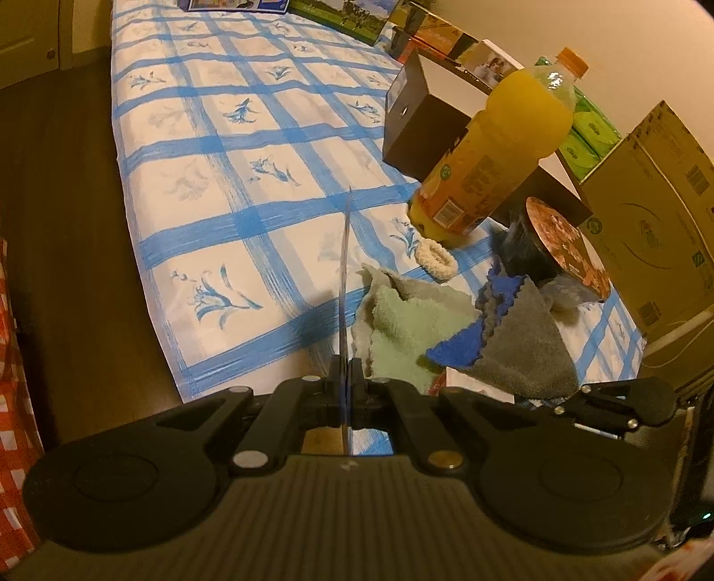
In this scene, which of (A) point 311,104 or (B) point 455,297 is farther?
(A) point 311,104

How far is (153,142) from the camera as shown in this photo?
288mm

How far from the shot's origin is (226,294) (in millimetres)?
250

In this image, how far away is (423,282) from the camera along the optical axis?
30.5 cm

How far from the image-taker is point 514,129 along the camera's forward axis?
0.262 meters

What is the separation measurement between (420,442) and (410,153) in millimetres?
408

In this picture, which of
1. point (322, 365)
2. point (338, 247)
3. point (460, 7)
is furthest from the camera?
point (460, 7)

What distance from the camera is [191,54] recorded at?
402 mm

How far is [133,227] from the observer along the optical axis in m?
0.246

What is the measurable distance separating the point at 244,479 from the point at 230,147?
1.151ft

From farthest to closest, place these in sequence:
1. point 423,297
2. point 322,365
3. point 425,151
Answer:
point 425,151 > point 423,297 > point 322,365

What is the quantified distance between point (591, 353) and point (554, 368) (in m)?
0.250

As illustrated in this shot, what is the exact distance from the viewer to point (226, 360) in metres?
0.224

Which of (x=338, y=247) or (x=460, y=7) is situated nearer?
(x=338, y=247)

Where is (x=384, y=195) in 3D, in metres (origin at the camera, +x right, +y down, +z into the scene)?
(0.044, -0.106, 0.395)

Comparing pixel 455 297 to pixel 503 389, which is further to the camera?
pixel 455 297

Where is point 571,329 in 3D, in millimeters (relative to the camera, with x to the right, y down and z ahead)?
(355, 73, 438)

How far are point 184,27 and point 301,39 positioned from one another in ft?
0.856

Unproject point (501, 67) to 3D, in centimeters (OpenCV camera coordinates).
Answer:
(36.5, -51.2, 60.9)

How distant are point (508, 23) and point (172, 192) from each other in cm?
149.4

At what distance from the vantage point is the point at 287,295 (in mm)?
272

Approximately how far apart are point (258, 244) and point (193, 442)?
0.237 meters

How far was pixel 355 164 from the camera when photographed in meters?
0.402
